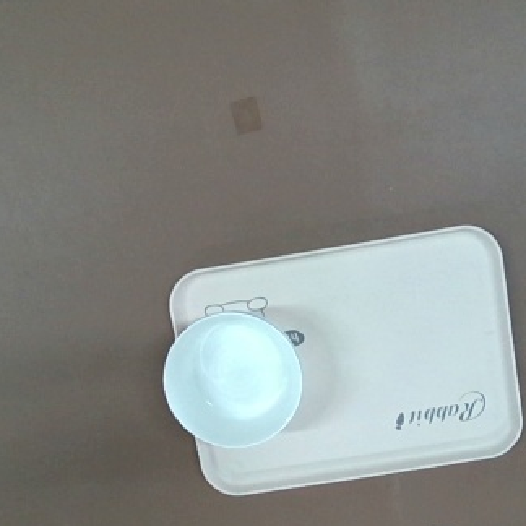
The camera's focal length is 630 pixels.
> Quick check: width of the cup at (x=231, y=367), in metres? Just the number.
0.119
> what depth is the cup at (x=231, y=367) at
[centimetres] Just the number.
57.7
